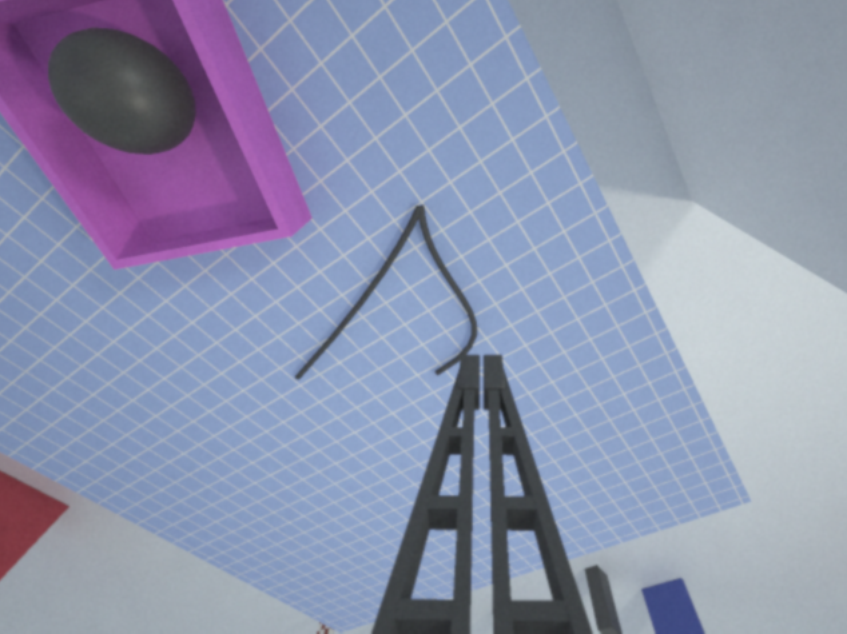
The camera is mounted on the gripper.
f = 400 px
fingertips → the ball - 256 mm
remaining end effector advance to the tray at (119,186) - 213 mm
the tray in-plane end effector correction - Left 274 mm; up 3 mm
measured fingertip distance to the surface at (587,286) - 253 mm
